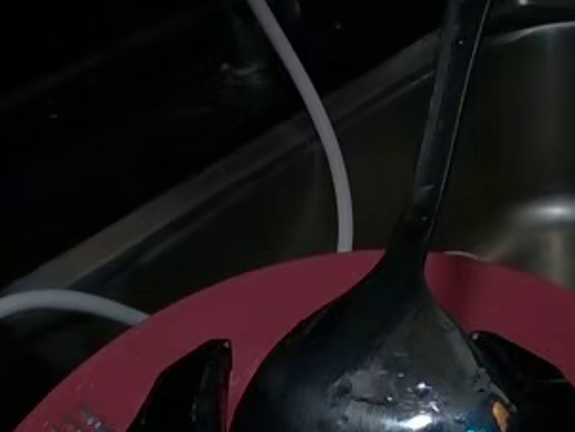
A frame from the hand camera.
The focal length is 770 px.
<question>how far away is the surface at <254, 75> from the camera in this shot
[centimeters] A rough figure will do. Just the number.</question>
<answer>57</answer>
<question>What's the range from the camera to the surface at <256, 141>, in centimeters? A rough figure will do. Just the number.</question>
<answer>53</answer>
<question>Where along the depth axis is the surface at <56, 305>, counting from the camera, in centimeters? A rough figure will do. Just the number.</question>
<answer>40</answer>
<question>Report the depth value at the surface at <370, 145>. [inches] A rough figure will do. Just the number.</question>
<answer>22</answer>
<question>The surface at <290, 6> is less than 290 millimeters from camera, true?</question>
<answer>no</answer>
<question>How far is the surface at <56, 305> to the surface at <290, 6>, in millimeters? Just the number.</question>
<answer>253</answer>
